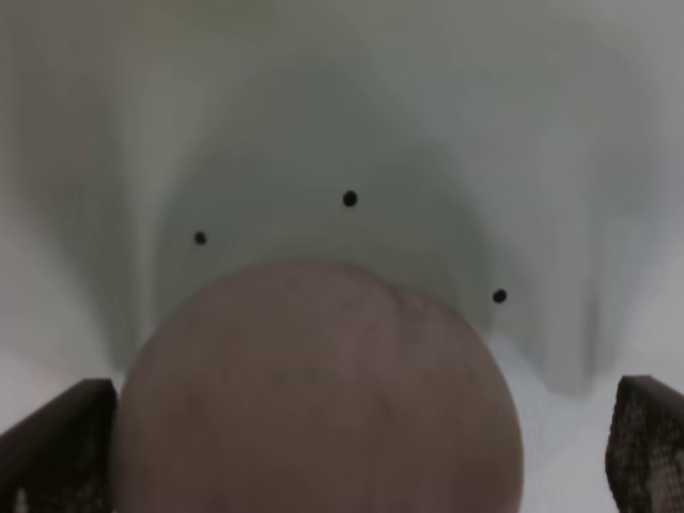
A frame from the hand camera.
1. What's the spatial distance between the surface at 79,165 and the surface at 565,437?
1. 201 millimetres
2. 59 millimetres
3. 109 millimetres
3
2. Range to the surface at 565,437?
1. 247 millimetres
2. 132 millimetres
2
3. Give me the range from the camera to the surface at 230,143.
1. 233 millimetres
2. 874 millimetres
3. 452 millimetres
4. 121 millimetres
4
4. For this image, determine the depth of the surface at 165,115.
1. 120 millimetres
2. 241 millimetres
1
